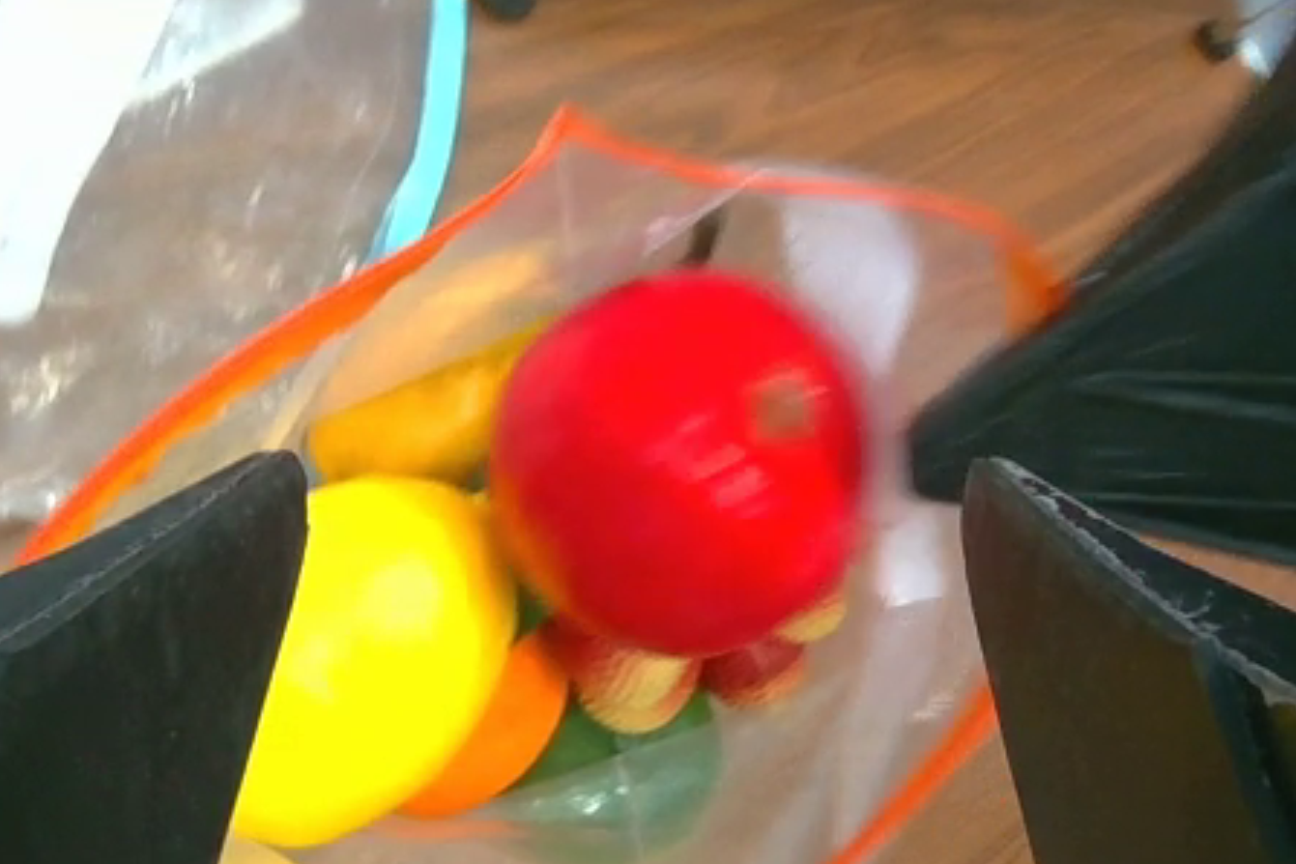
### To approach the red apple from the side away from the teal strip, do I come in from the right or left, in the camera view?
right

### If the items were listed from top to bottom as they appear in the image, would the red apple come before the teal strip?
no

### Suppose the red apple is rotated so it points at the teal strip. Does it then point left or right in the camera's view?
left

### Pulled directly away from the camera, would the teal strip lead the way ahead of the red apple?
yes

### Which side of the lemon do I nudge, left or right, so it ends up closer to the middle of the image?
left

